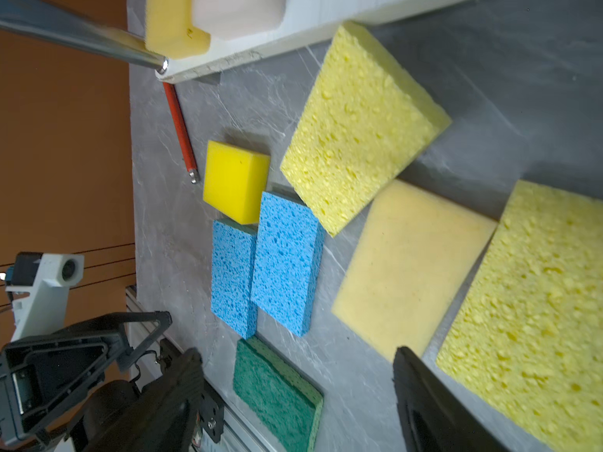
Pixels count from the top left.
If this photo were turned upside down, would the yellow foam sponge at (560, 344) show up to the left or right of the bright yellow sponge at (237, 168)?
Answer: left
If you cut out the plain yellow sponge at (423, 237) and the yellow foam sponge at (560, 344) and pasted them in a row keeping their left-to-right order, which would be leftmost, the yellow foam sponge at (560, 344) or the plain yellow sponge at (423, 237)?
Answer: the plain yellow sponge
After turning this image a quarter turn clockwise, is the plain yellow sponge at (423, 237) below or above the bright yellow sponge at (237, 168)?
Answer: below
